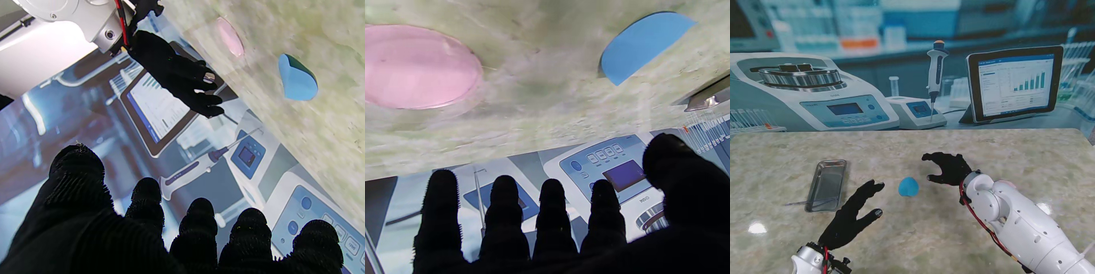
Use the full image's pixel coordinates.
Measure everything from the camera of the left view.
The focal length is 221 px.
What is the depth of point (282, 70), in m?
0.33
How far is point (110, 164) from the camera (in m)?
0.79
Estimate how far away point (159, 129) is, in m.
0.80
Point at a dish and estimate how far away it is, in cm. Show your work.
Pixel: (230, 36)
Edges: (220, 17), (239, 56)
Size in pixels = sqrt((239 - 220)^2 + (56 - 17)^2) = 43 px
Actual size ≈ 8.5 cm
Distance = focal length * actual size / size in pixels = 221 * 8.5 / 43 = 43.7 cm
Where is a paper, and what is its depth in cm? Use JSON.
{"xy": [297, 79], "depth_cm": 30.5}
